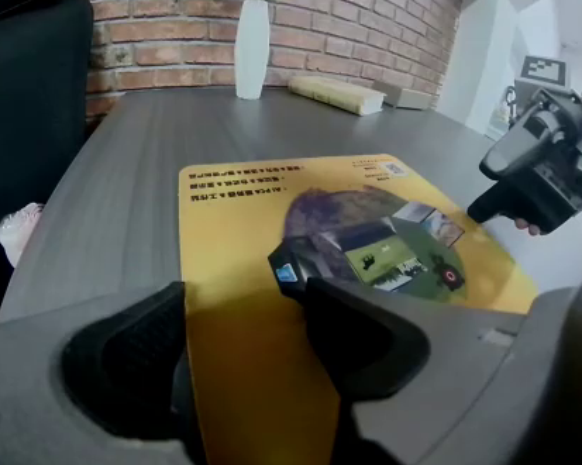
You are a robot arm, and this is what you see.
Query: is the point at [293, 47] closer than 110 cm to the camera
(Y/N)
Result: Y.
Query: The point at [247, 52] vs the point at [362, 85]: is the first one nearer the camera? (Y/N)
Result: Y.
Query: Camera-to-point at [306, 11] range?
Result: That's 39.1 cm.
